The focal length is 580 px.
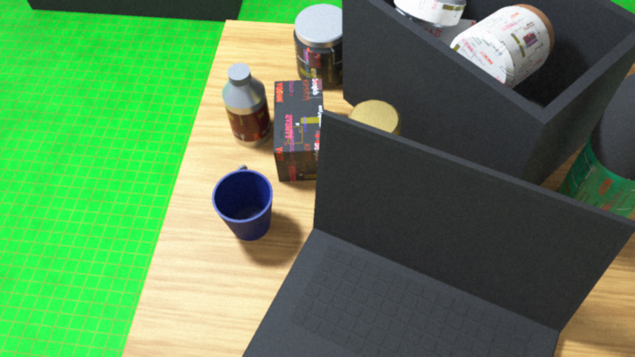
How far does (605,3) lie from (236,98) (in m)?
0.461

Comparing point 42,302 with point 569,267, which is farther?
point 42,302

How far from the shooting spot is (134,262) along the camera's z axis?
4.724 ft

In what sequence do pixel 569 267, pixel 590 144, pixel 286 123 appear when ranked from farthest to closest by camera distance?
pixel 286 123 → pixel 590 144 → pixel 569 267

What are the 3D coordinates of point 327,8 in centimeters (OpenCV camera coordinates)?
(1.5, -25.1, 85.3)

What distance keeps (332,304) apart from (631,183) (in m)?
0.361

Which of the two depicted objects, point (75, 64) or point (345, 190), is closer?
point (345, 190)

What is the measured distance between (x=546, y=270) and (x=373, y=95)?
334 millimetres

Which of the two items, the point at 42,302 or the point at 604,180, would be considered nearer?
the point at 604,180

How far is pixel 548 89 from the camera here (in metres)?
0.812

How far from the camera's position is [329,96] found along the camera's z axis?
2.942 ft

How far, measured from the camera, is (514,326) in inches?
26.90

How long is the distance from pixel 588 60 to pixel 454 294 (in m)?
0.339

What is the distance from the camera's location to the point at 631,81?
1.881 ft

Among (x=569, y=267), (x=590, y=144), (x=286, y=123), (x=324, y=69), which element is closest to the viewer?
(x=569, y=267)

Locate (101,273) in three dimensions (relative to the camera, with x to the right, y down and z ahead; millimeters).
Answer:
(-533, 234, 1429)

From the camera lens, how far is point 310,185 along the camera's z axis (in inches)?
32.01

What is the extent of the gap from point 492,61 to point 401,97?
0.142m

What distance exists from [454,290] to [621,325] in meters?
0.199

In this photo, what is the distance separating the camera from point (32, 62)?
1.822 meters

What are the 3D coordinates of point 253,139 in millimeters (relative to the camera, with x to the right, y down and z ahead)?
(-93, -56, 835)

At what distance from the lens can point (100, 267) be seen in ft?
4.714

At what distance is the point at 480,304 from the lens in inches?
27.51
